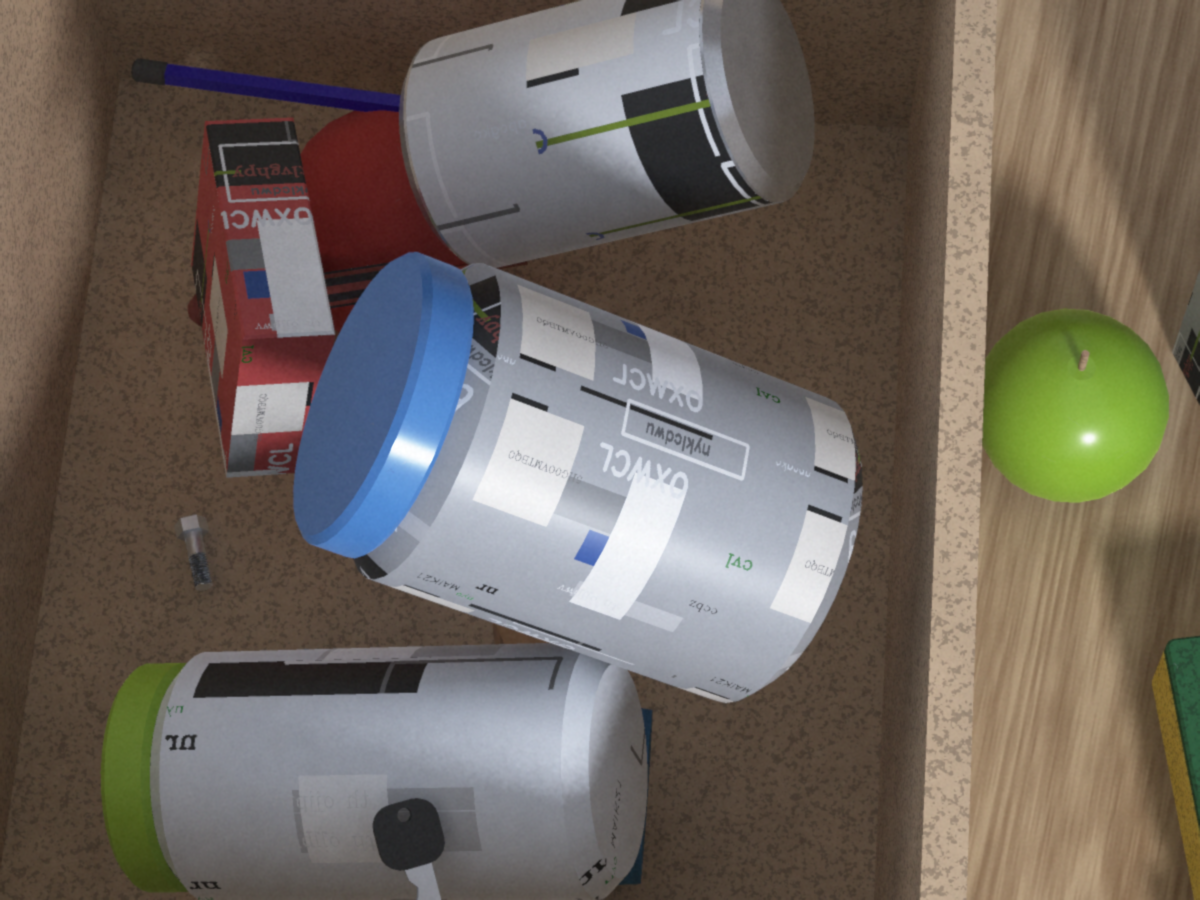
- distance from camera to the spot at pixel (391, 82): 121.1 centimeters.
- the jar seen at (578, 477)/the pencil seen at (262, 86) closer to camera: The jar.
- the spot at pixel (987, 455) to the key seen at (411, 843) straight line: 30.3 centimeters.
- the box seen at (259, 292) depth from viewpoint: 103.3 centimeters.
- camera-to-key seen at (411, 843) distance: 94.6 centimeters.
- foreground pick, the spot at pixel (8, 758) vs the spot at pixel (414, 728): The spot at pixel (414, 728).
- Euclidean the box seen at (259, 292)–the spot at pixel (391, 82): 19.8 centimeters.
